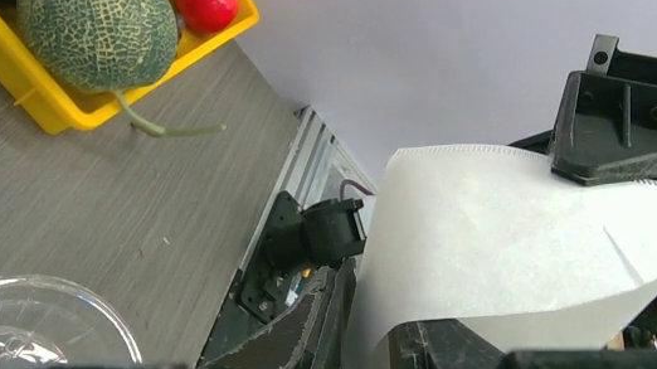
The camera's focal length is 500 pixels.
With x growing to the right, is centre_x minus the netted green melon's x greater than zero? Yes
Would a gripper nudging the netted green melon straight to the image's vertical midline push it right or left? Right
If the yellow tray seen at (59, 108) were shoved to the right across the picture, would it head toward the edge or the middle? The middle
